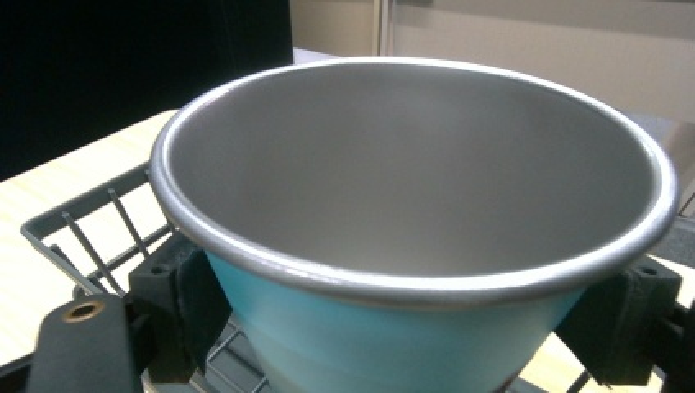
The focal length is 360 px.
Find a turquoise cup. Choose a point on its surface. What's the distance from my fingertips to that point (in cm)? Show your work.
Where the fingertips would meet: pixel (375, 217), depth ≈ 11.2 cm
Turquoise cup: pixel (394, 326), depth ≈ 4.6 cm
Ahead = object depth − fingertip depth = 4.6 − 11.2 = -6.6 cm
Right of the fingertips ≈ -0.3 cm
Down from the fingertips ≈ 1.0 cm
Total distance = √(ahead² + right² + down²) = √((-6.6)² + (-0.3)² + 1.0²) = 6.7 cm
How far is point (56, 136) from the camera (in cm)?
81.4
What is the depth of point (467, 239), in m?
0.12
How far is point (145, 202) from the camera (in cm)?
32.1
